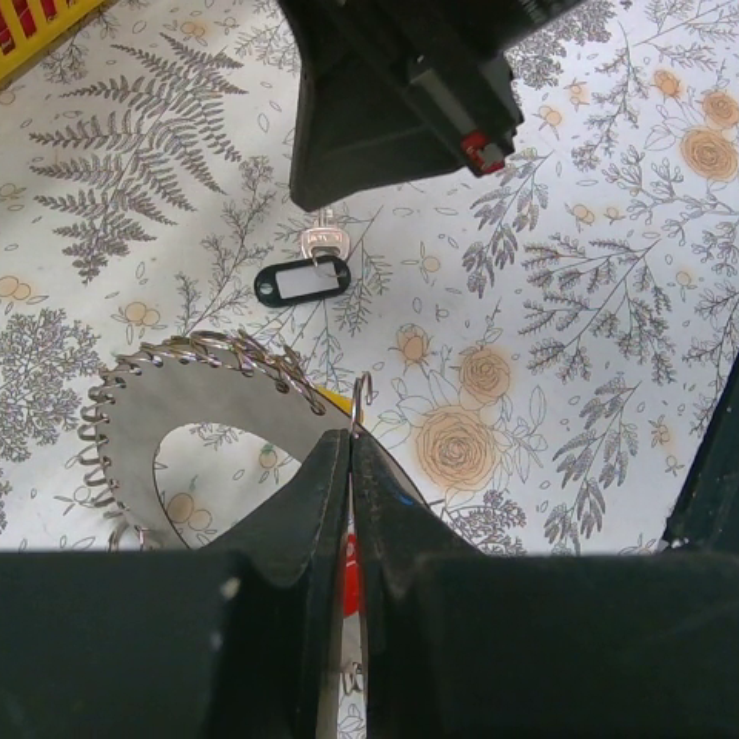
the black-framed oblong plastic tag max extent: 2 inches
